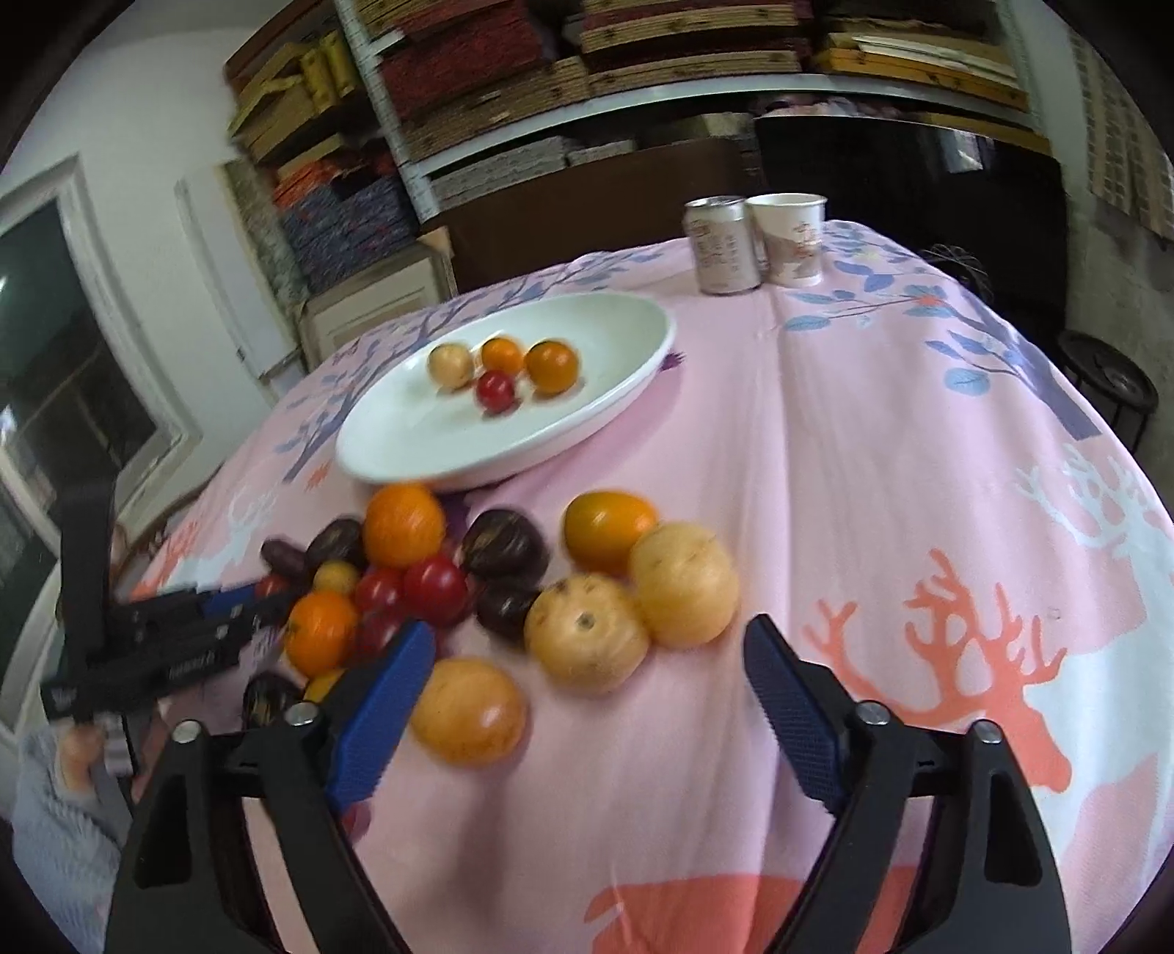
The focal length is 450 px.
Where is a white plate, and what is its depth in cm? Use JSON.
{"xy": [405, 432], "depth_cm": 33.0}
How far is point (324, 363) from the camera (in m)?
0.651
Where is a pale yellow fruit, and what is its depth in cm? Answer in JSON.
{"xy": [682, 574], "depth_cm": 13.9}
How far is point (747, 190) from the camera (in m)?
0.871
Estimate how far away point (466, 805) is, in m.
0.129
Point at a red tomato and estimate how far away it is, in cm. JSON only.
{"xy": [434, 584], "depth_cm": 18.1}
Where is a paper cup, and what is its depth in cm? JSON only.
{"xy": [789, 220], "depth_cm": 30.5}
